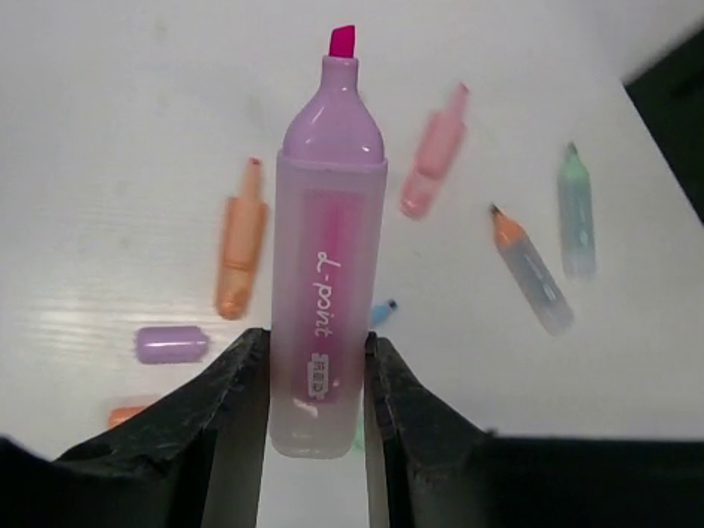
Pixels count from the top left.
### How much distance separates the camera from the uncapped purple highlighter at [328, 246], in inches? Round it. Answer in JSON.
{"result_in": 5}

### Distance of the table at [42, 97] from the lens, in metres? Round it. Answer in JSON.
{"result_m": 0.40}

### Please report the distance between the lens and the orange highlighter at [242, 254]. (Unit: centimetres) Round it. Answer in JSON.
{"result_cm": 39}

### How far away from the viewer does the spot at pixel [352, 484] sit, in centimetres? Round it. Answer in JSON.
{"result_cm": 39}

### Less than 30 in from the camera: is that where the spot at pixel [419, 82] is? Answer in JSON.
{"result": true}

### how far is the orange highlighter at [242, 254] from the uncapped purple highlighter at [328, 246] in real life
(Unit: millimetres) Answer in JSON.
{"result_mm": 277}

